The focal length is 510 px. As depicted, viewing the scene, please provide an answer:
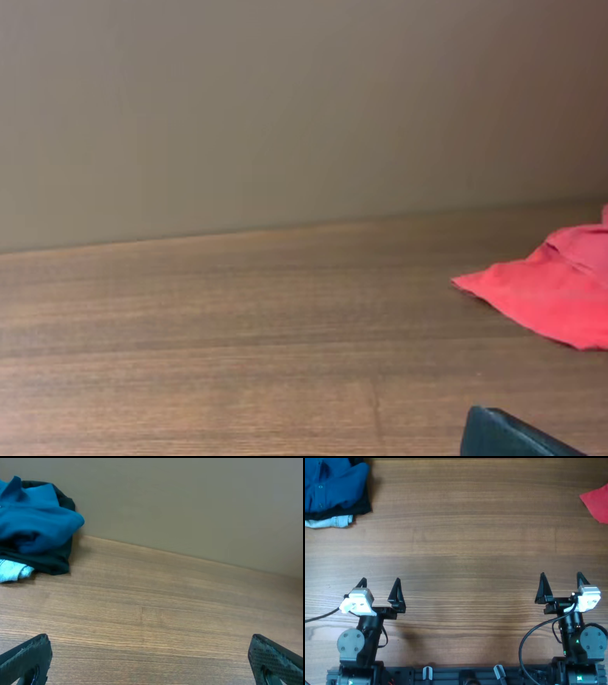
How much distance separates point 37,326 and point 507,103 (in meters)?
0.54

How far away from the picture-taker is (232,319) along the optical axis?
0.46 m

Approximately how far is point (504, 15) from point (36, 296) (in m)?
0.57

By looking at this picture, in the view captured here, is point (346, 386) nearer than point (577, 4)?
Yes

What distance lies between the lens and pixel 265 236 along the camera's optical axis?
0.62 meters

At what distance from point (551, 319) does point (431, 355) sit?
0.354 ft

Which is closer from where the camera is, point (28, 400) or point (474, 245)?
point (28, 400)

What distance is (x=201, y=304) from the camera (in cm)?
48.3

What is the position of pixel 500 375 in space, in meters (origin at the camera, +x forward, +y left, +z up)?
(0.380, -0.138, -0.106)

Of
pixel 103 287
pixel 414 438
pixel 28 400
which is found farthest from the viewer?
pixel 103 287

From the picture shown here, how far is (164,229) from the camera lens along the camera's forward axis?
2.032 feet

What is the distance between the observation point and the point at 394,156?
602 mm

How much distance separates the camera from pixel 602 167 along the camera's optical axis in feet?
2.07

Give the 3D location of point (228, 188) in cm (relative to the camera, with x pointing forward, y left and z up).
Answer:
(60.3, 9.3, 4.6)

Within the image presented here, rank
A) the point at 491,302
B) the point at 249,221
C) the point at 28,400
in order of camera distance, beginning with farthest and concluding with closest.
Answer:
1. the point at 249,221
2. the point at 491,302
3. the point at 28,400

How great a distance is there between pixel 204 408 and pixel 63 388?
0.12 m

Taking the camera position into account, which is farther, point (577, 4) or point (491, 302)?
point (577, 4)

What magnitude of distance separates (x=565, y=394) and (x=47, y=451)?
35.4 centimetres

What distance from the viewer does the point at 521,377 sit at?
37.8 cm

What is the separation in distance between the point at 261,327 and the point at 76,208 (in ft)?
1.02

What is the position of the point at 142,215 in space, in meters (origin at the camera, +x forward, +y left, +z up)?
(0.608, 0.202, 0.016)

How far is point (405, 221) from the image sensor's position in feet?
2.04

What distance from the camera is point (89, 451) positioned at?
31.8 cm
